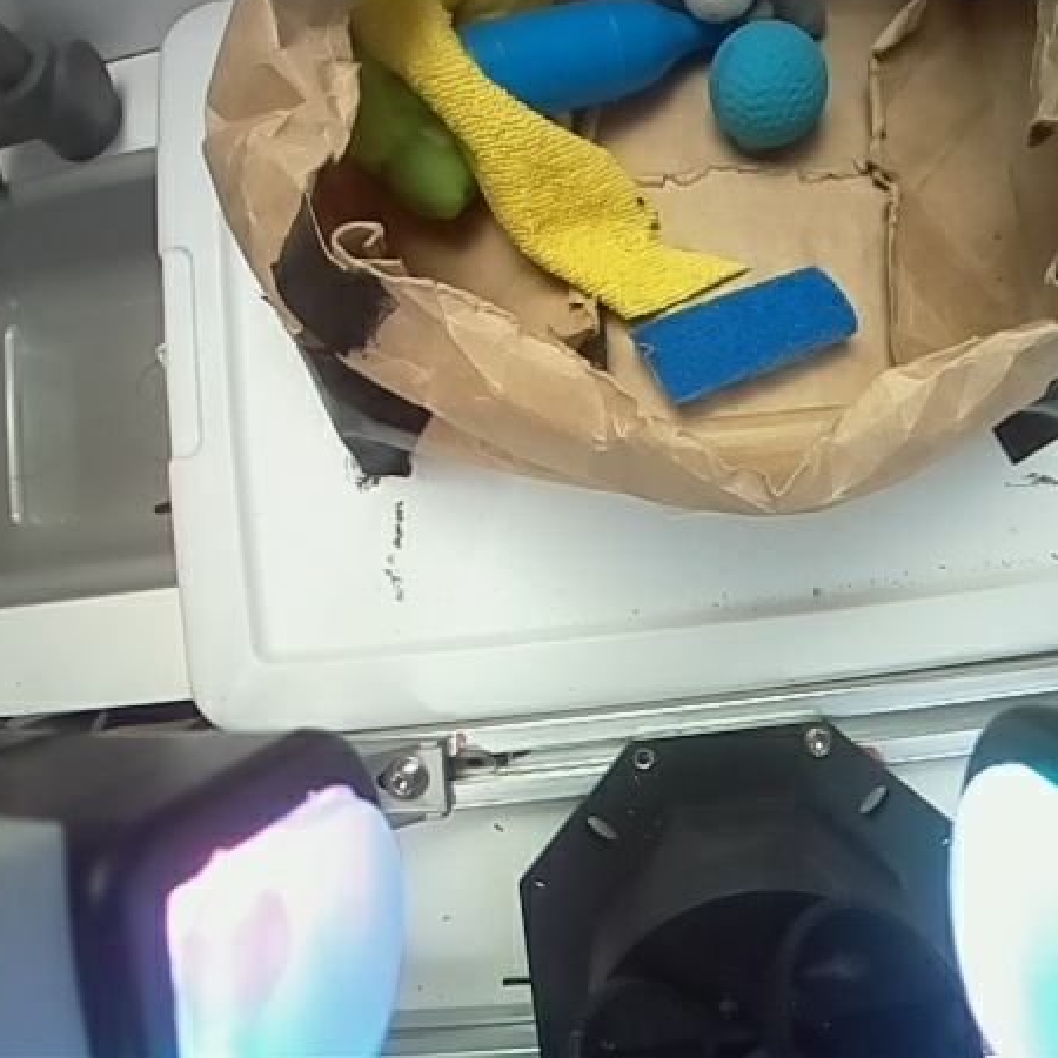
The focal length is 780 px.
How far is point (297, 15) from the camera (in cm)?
18.8
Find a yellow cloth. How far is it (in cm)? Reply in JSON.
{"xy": [558, 189], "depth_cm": 25.6}
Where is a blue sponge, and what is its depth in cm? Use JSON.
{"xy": [720, 342], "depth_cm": 25.9}
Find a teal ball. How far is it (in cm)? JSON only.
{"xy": [767, 81], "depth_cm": 25.0}
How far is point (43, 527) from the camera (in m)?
0.35
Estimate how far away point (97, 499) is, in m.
0.36
